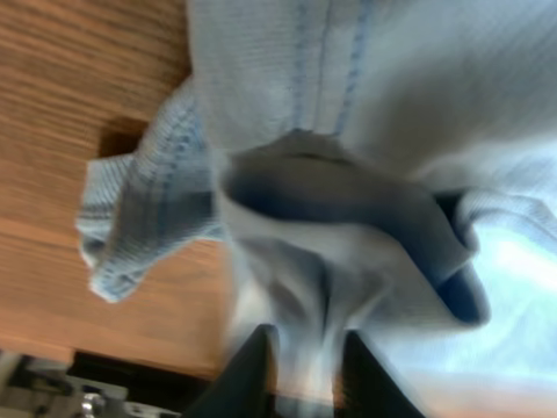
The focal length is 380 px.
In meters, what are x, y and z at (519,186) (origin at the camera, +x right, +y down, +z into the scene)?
(0.063, -0.006, 0.093)

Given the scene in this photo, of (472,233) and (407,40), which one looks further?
(472,233)

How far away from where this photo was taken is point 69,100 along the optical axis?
0.106 m

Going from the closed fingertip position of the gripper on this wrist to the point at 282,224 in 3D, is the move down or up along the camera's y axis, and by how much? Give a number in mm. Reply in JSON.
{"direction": "up", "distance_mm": 30}

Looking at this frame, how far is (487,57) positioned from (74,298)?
0.787 ft

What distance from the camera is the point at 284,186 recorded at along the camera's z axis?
0.096 m

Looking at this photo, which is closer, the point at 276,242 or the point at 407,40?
the point at 407,40

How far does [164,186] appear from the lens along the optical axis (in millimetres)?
102

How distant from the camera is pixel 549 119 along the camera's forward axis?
2.99 inches

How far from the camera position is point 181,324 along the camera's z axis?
0.233 m

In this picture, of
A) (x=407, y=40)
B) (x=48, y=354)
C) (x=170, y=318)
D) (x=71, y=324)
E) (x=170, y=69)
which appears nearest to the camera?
(x=407, y=40)

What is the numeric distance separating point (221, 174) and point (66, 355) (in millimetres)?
332

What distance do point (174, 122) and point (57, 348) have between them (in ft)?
1.061

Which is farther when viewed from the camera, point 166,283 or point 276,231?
point 166,283

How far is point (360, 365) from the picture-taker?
7.1 centimetres

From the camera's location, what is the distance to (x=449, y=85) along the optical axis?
2.98 inches

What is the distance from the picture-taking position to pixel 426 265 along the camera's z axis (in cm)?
9.5

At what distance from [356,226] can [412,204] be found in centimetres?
1.6

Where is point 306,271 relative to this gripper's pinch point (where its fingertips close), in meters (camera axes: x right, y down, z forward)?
(0.001, -0.018, 0.004)

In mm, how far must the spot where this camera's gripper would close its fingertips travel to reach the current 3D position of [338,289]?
16

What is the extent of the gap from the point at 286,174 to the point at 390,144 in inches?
1.06

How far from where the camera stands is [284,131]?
3.56 inches

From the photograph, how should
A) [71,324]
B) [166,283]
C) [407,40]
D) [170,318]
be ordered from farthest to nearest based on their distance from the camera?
[71,324] → [170,318] → [166,283] → [407,40]

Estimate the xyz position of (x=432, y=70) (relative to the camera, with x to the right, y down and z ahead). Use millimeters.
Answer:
(31, -28, 74)

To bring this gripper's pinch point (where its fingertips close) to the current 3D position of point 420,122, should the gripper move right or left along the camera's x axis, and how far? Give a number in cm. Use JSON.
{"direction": "right", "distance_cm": 2.6}

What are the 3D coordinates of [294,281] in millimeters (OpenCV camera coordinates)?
(4, 19, 100)

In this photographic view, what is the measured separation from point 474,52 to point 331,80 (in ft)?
0.093
